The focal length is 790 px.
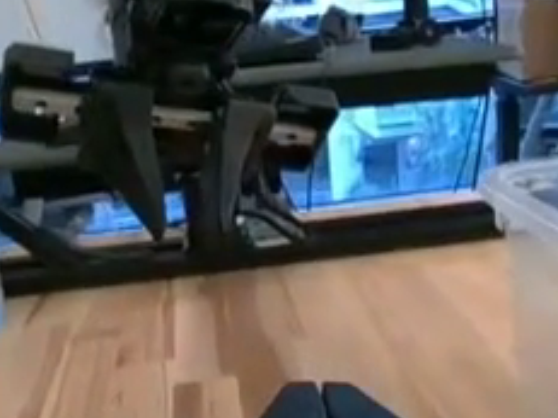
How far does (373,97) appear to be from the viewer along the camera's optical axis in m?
1.15

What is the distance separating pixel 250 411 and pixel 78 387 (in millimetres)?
133

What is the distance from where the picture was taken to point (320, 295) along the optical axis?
0.67m

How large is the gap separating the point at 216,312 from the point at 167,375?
0.11 m

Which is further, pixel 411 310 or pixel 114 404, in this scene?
pixel 411 310

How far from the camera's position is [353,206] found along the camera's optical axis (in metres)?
0.85

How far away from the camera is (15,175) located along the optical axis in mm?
1118

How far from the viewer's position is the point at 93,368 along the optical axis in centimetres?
56.8

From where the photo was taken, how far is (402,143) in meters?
3.51

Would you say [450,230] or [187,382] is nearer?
[187,382]

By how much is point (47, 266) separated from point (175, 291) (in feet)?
0.45

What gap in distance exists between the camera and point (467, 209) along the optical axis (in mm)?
826

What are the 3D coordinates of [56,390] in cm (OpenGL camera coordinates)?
(-15.6, -12.7, -53.7)

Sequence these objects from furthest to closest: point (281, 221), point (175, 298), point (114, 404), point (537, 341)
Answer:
point (281, 221) → point (175, 298) → point (114, 404) → point (537, 341)

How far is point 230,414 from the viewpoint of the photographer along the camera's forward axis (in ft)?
1.59

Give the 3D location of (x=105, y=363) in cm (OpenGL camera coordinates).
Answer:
(-13.0, -11.6, -57.5)

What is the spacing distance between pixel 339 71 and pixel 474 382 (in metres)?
0.70

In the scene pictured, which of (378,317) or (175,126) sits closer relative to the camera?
(175,126)

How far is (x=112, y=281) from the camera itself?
2.462ft

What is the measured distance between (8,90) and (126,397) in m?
0.23

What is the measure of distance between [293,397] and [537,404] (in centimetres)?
34.9

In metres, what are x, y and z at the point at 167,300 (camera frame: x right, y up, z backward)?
(-0.099, -0.082, -0.689)

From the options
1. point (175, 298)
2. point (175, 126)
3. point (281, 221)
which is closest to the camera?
point (175, 126)
